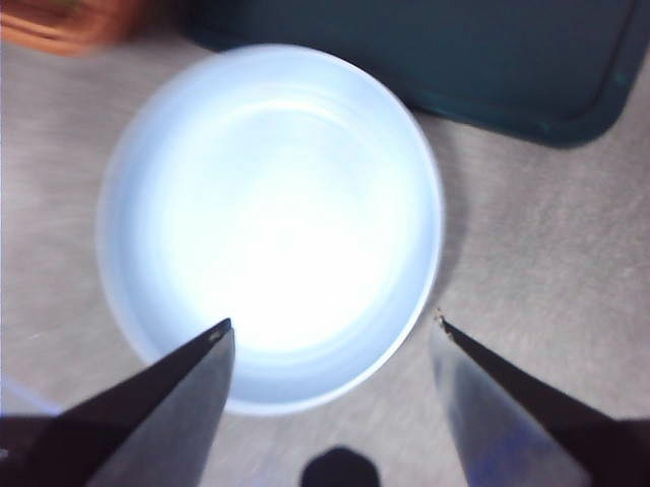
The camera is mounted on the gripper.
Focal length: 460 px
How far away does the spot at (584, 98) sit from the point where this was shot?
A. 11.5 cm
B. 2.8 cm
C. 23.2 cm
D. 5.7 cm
C
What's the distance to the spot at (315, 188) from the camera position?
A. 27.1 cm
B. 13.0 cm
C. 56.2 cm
A
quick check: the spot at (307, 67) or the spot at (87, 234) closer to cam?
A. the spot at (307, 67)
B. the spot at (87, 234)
A
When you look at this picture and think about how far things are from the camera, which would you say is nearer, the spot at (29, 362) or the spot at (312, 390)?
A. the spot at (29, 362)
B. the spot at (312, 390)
B
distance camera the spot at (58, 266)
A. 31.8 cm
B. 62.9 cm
A
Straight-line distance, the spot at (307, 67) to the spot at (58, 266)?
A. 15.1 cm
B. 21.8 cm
B
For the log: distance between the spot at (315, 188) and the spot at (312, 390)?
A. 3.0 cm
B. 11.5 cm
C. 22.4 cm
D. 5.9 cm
B
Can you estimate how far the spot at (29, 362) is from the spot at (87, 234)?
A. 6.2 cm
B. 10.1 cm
B
